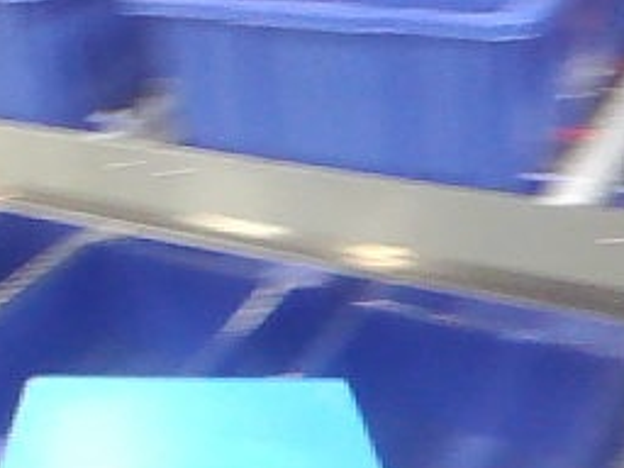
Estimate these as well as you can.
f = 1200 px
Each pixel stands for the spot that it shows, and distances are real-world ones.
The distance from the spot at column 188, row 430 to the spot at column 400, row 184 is 968 millimetres.
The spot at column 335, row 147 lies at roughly 1035 millimetres from the camera.
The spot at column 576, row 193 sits 1034 millimetres from the camera.
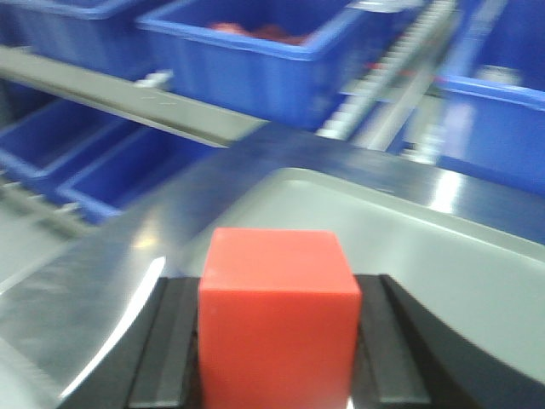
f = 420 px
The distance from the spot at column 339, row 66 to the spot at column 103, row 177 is 1025 millimetres.
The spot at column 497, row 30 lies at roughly 781 millimetres from the camera.
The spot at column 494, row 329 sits 354 millimetres from the camera.
